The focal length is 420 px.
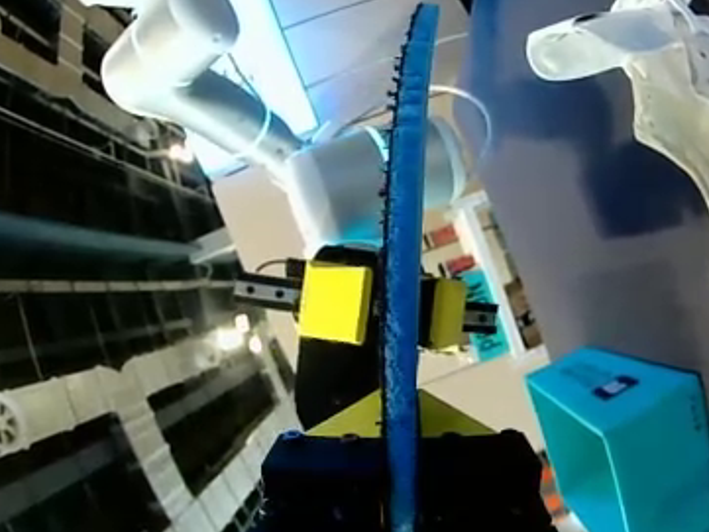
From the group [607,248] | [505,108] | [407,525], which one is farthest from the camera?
[505,108]

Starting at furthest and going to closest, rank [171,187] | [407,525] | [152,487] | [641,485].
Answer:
[171,187] → [152,487] → [641,485] → [407,525]

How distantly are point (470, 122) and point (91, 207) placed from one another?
227.05 inches

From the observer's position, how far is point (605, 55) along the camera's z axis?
181 millimetres

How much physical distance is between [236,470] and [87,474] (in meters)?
2.833

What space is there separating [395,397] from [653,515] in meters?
0.506

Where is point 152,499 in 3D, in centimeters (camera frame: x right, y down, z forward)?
(-272.3, 307.5, 436.1)

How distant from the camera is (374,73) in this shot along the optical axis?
2152mm

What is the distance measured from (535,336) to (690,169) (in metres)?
1.709

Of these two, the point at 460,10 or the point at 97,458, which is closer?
the point at 460,10

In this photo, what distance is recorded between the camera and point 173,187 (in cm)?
674.0

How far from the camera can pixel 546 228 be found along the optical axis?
2.331 feet

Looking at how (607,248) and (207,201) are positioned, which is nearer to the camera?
(607,248)

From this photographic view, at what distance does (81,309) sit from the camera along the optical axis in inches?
177.10

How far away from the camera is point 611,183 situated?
42.6 cm

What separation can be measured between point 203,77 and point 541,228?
641 mm

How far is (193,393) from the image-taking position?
5880mm

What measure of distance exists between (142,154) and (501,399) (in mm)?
6526

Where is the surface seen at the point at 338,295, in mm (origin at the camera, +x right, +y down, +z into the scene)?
(-5, 9, 132)

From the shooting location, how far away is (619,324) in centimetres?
52.9

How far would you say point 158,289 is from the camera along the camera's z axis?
19.411 feet

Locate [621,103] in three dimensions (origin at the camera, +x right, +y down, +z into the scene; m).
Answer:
(0.274, -0.167, 0.340)

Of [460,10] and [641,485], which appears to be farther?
[460,10]
